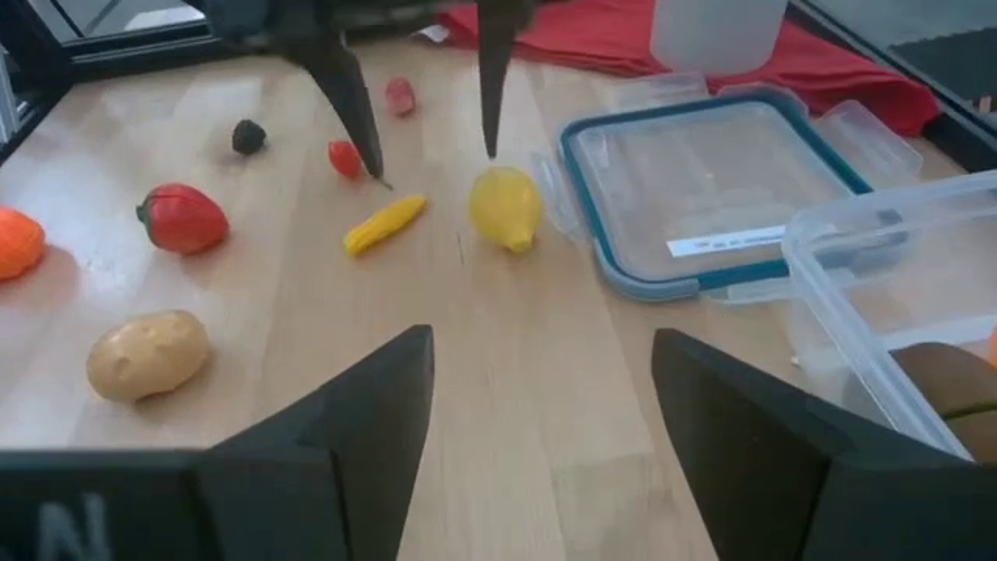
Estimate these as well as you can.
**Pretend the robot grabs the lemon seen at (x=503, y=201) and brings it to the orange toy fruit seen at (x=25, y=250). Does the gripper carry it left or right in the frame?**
left

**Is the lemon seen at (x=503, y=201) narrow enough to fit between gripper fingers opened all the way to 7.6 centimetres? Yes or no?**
yes

